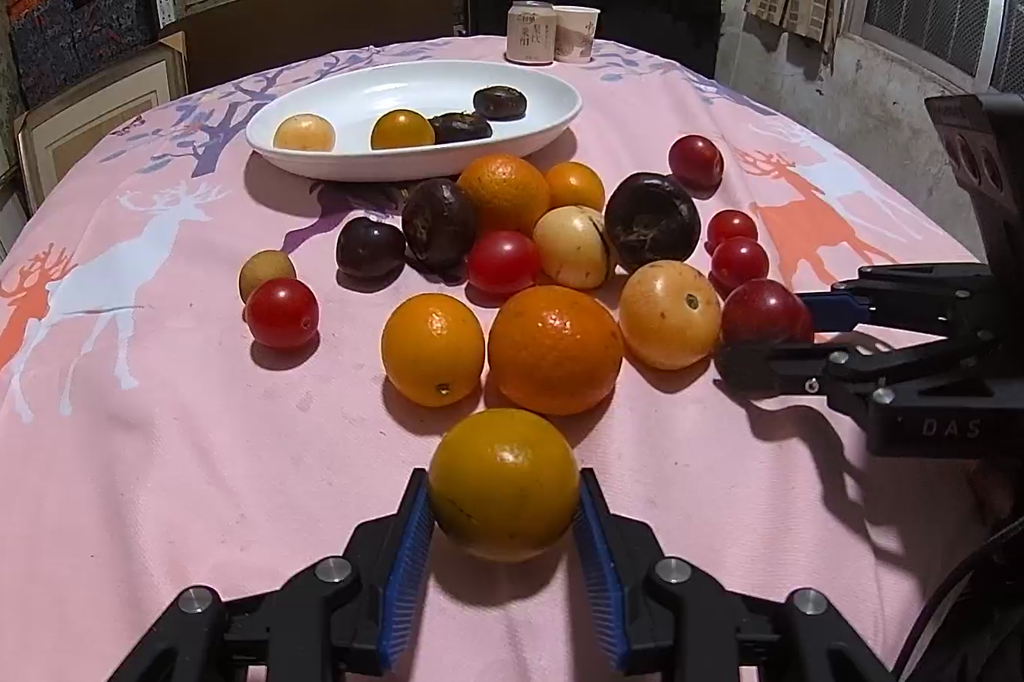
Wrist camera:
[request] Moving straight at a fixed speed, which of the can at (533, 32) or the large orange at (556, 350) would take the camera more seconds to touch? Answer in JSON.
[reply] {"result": "the can"}
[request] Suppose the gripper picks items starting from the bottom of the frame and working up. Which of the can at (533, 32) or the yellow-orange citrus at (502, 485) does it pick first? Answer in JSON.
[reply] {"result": "the yellow-orange citrus"}
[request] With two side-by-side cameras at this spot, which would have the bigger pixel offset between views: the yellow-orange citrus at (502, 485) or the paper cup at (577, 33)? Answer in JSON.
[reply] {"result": "the yellow-orange citrus"}
